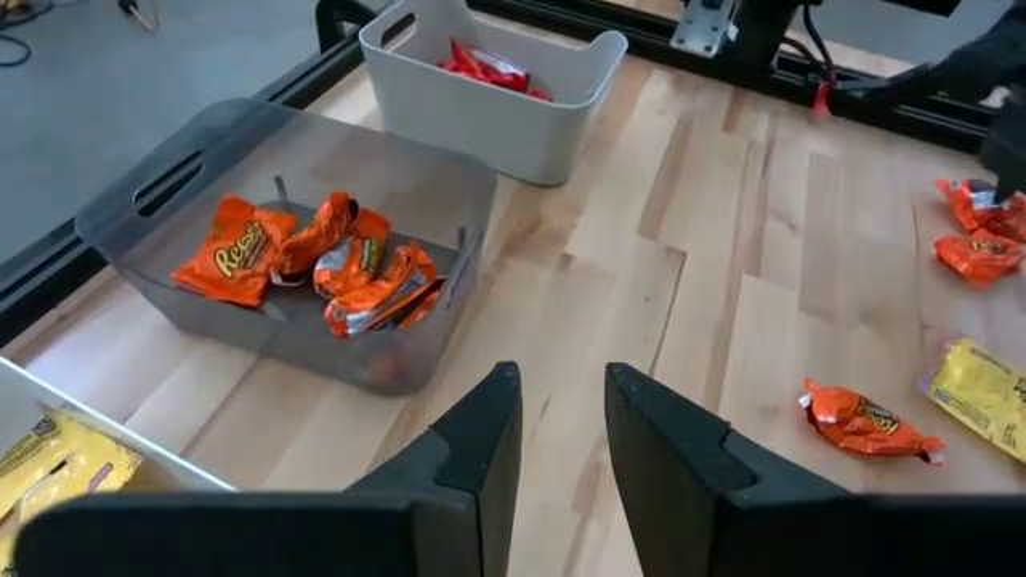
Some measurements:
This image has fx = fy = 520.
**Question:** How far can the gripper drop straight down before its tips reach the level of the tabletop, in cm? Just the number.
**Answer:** 18.8

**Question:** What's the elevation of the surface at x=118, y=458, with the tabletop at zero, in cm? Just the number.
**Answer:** 4.7

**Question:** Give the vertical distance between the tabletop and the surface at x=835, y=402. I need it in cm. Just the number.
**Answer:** 2.0

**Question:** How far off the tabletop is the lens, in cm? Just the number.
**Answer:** 28.5

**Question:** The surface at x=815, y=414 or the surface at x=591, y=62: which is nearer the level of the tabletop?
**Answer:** surface at x=815, y=414

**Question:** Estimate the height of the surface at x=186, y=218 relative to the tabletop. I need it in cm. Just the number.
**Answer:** 3.6

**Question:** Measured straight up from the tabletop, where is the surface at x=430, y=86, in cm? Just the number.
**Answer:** 6.5

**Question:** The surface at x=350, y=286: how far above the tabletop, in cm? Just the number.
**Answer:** 1.7

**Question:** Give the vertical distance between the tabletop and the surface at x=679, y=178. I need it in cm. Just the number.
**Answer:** 0.0

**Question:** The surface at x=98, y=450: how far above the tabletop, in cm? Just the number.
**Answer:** 4.5

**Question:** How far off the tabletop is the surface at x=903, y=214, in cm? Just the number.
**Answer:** 0.0

